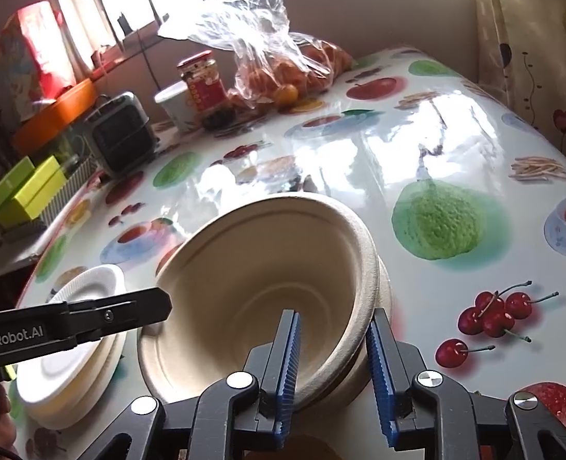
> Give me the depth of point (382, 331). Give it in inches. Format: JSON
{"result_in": 3.9}
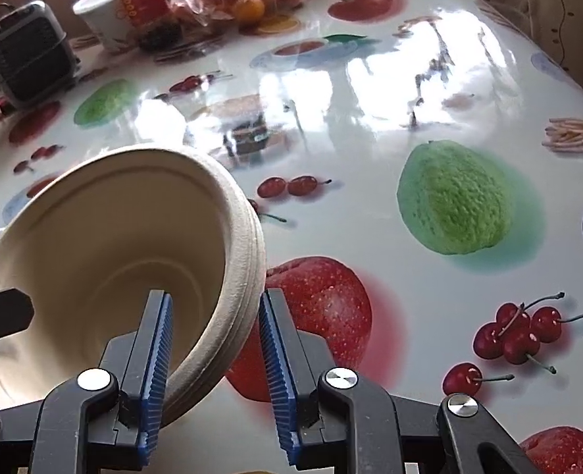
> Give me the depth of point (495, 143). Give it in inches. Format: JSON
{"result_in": 9.6}
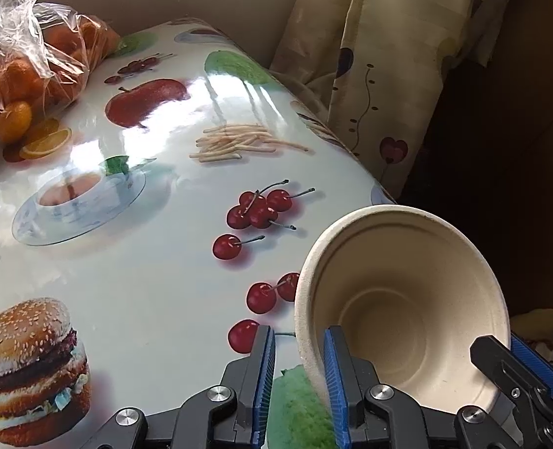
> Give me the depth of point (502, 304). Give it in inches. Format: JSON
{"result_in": 5.4}
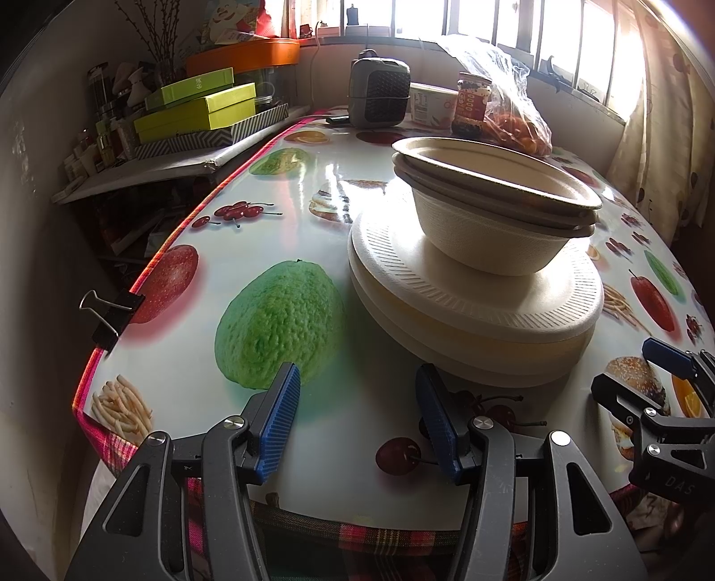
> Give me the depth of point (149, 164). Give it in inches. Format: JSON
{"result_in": 15.4}
